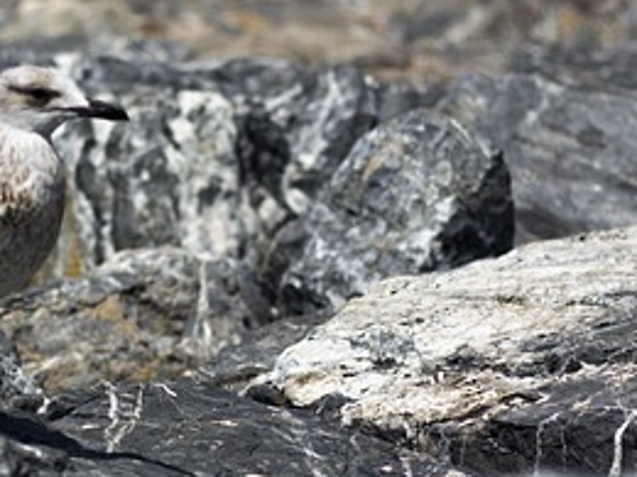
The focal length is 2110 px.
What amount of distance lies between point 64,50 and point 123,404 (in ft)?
23.5

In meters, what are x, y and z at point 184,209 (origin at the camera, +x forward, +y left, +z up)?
(9.68, 0.61, 0.14)

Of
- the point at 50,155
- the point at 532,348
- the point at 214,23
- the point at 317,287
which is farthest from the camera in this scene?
the point at 214,23

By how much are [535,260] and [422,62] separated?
6091 millimetres

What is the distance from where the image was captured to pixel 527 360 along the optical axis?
6.73m

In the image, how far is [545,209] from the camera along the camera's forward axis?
32.3 ft

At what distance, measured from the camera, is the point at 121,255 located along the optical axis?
8.47 meters

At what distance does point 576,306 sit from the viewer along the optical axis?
23.6 ft

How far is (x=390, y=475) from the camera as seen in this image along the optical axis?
240 inches

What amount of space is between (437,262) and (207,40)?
6.80 meters

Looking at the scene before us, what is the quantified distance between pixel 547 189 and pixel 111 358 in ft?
9.66

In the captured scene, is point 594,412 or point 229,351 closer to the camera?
point 594,412

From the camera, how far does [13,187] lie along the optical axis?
5.63m

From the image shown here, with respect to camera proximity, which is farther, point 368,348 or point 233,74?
point 233,74

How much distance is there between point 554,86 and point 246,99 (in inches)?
61.0

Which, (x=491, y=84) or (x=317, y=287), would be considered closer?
(x=317, y=287)

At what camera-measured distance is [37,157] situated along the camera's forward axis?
18.7ft

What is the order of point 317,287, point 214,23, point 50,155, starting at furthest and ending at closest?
1. point 214,23
2. point 317,287
3. point 50,155

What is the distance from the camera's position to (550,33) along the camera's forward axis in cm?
1607

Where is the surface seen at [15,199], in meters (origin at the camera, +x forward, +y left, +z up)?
(5.62, 0.81, 0.11)

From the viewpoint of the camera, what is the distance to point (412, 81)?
12.5 m

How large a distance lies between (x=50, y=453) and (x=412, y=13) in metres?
13.4

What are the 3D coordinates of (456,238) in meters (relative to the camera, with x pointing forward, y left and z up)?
(8.63, -0.56, 0.00)
